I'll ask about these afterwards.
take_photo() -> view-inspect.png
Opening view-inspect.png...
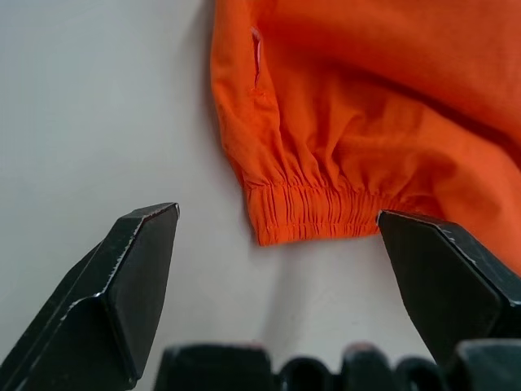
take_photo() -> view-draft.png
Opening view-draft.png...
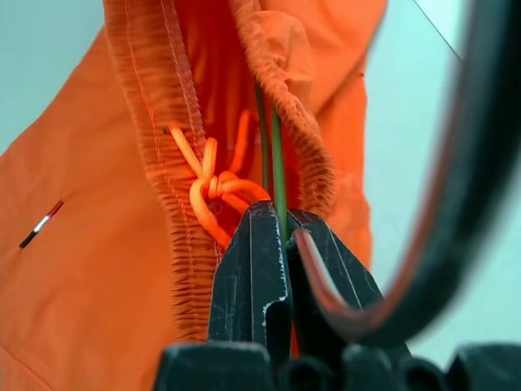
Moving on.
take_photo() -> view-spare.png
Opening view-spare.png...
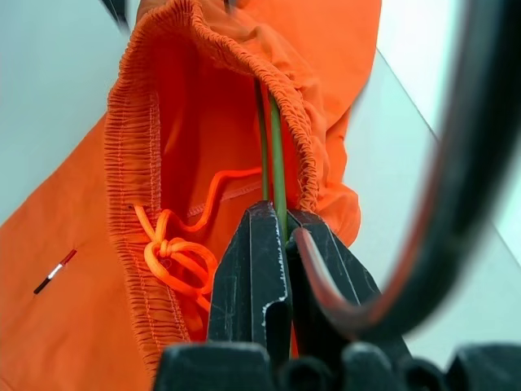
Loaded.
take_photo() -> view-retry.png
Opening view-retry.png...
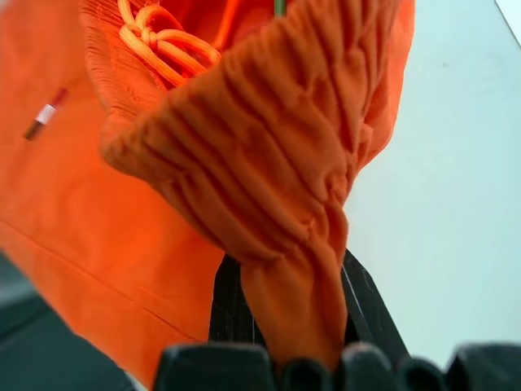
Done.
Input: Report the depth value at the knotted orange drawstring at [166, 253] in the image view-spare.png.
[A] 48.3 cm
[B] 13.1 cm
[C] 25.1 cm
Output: [B] 13.1 cm
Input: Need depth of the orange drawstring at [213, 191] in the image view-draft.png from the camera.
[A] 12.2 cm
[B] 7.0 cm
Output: [A] 12.2 cm
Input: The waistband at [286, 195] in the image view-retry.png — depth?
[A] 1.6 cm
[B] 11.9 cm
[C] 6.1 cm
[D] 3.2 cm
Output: [C] 6.1 cm
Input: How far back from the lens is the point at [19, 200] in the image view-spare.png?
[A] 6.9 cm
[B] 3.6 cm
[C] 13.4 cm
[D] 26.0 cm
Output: [D] 26.0 cm
